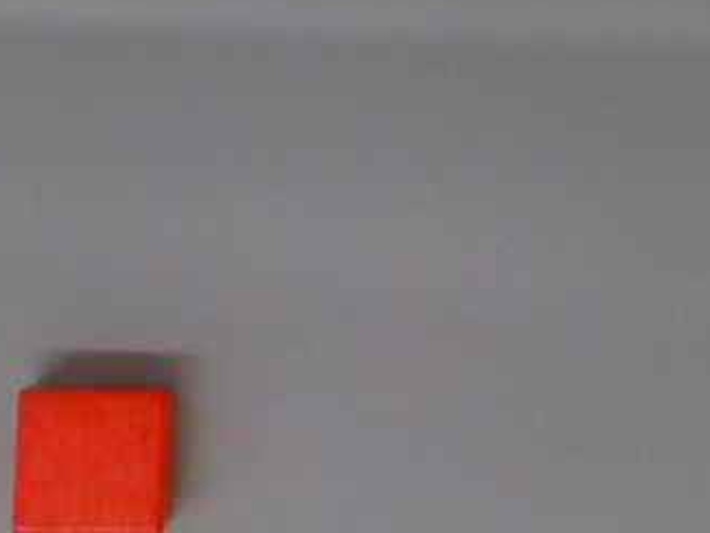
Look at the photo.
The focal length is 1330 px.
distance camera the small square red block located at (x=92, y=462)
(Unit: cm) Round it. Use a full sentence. The distance from the camera to the small square red block located at (x=92, y=462) is 41 cm.
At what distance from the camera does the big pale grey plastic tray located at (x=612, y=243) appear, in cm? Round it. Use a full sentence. The big pale grey plastic tray located at (x=612, y=243) appears at a camera distance of 43 cm.
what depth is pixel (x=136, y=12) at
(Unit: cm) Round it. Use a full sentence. Pixel (x=136, y=12) has a depth from the camera of 43 cm.
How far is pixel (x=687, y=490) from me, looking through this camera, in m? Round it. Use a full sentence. Pixel (x=687, y=490) lies at roughly 0.43 m from the camera.
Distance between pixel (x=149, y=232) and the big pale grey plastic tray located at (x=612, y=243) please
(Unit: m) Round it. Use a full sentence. A straight line from pixel (x=149, y=232) to the big pale grey plastic tray located at (x=612, y=243) would be 0.15 m long.
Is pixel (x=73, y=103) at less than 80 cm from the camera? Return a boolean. True
